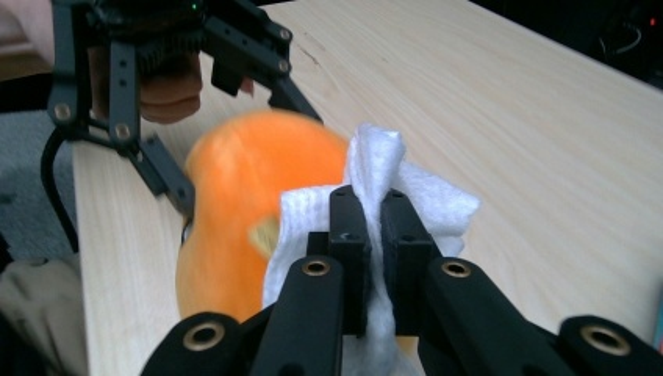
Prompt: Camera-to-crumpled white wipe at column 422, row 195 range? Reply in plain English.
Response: The camera sees the crumpled white wipe at column 422, row 195 at a depth of 112 millimetres.

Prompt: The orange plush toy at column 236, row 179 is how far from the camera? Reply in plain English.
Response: The z-distance from the camera to the orange plush toy at column 236, row 179 is 116 millimetres.

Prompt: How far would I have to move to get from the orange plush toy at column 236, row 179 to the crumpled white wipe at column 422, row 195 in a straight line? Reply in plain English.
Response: The actual distance between the orange plush toy at column 236, row 179 and the crumpled white wipe at column 422, row 195 is close to 63 millimetres.

